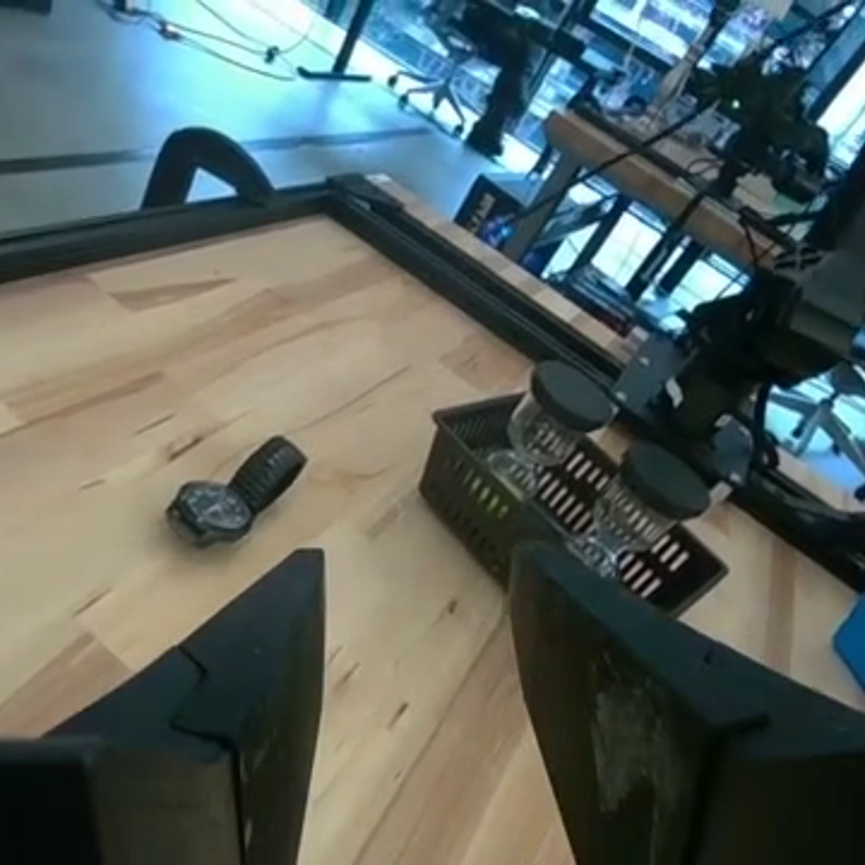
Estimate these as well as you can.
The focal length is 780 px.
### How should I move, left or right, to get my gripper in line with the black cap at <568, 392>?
Right, as far as I can tell.

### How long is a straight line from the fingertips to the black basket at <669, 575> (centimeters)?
38.0 centimeters away.

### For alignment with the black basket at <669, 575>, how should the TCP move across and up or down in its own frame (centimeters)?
Go 16.8 centimeters right and 16.9 centimeters down.

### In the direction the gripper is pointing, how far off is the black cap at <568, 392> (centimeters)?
Roughly 28.4 centimeters ahead of the tips.

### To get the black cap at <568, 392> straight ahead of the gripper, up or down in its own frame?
Go down.

